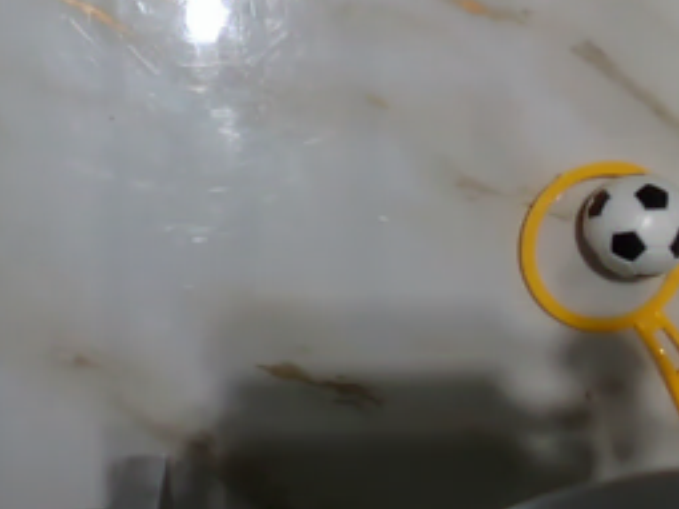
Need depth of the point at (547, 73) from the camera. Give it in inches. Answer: It's 17.0 inches away.
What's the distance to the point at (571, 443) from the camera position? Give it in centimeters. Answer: Its depth is about 44.5 centimeters.
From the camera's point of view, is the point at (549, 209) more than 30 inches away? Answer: No
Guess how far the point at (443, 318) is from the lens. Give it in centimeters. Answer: Somewhere near 43.7 centimeters.
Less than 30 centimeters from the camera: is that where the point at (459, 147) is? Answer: No
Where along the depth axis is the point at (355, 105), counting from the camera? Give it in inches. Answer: I'd say 16.8 inches.
